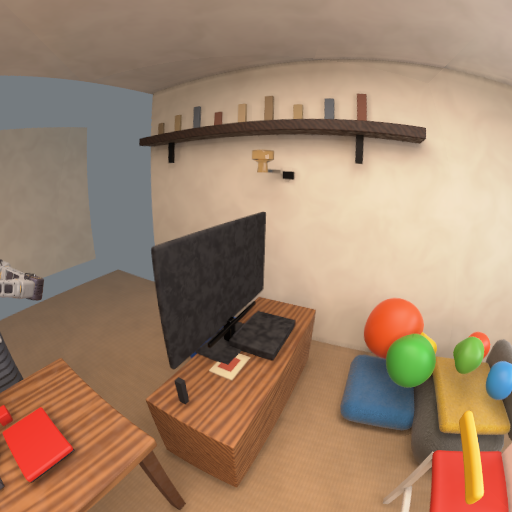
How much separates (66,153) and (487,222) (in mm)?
6005

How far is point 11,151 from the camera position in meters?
2.541

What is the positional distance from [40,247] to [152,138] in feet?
10.308

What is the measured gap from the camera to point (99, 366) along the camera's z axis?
1.880 meters

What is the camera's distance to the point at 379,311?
1583mm

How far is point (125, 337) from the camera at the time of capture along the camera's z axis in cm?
235.1

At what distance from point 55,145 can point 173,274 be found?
14.691ft

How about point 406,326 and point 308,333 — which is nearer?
point 406,326

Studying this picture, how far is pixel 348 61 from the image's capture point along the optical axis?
159.4 cm

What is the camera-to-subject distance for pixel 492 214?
142.1 centimetres

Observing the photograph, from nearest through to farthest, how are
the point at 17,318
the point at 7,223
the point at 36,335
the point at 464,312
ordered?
1. the point at 464,312
2. the point at 36,335
3. the point at 17,318
4. the point at 7,223

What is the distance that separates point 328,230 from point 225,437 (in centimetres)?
174.4

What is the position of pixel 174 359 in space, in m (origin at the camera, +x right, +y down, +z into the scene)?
(-0.384, 0.488, 1.095)

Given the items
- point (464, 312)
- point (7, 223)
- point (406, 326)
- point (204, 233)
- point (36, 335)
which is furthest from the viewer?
point (7, 223)

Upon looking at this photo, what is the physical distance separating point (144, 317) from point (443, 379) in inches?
117.03

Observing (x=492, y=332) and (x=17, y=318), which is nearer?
(x=492, y=332)

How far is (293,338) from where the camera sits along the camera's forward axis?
5.376 feet

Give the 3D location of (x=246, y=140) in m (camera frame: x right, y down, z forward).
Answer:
(-0.088, -1.072, 2.205)

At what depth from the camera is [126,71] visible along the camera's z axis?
175.0cm

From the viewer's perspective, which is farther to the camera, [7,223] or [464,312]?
[7,223]

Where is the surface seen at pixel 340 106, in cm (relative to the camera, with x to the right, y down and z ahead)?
(69.1, -122.2, 176.2)

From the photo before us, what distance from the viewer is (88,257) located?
445.8 cm

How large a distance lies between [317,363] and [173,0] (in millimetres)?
2907
